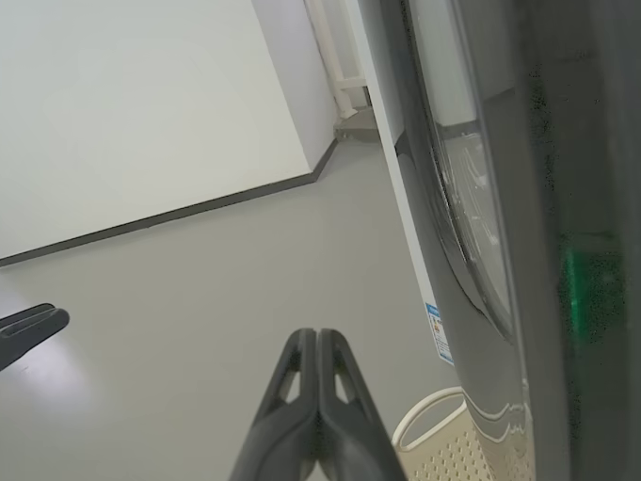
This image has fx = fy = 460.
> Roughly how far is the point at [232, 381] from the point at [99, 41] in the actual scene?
54.0 inches
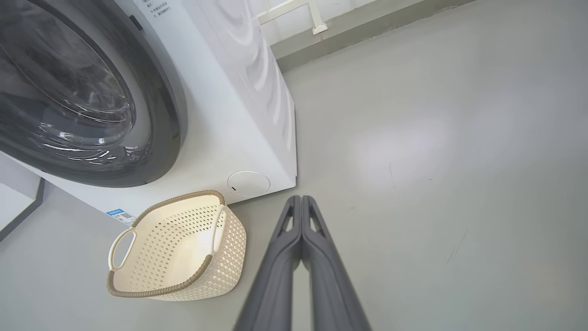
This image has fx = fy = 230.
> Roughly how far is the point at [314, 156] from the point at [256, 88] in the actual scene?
10.1 inches
